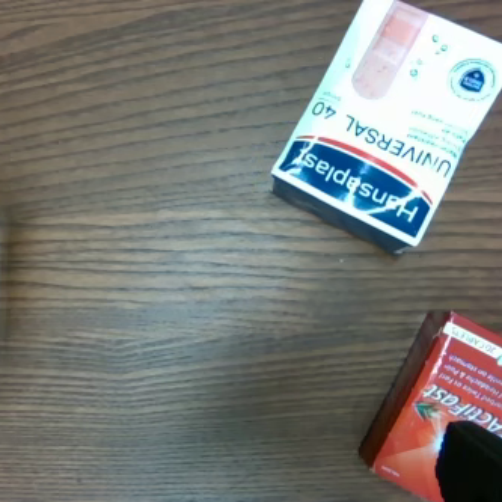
- forward reach from fingertips to the red caplet box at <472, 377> (inches): 4.6
- gripper lateral delta to the red caplet box (inches; positive means left): -5.1
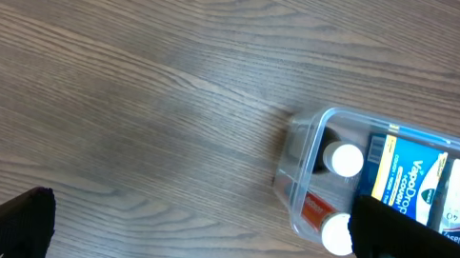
- forward reach from fingertips to the white cap at <343, 155> (inches): 6.1
- gripper lateral delta to the white cap at <343, 155> (inches; positive means left): -5.0
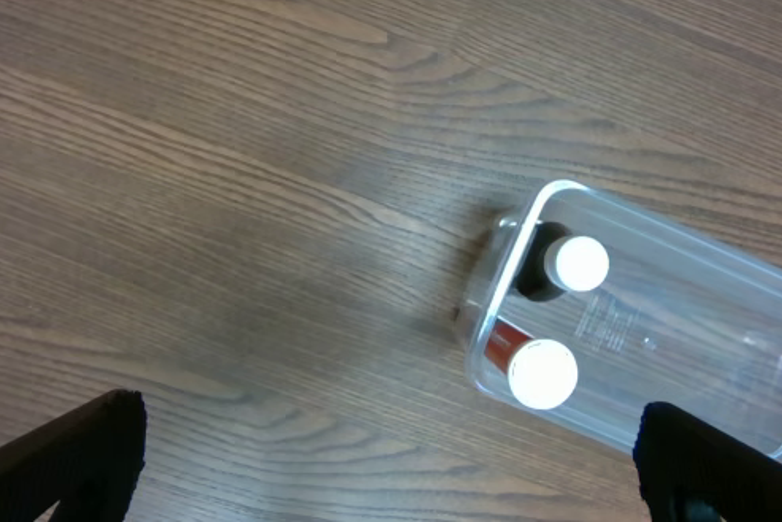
- forward reach from fingertips to the container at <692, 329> (inches): 10.2
- gripper lateral delta to the container (inches; count left as positive): -9.4
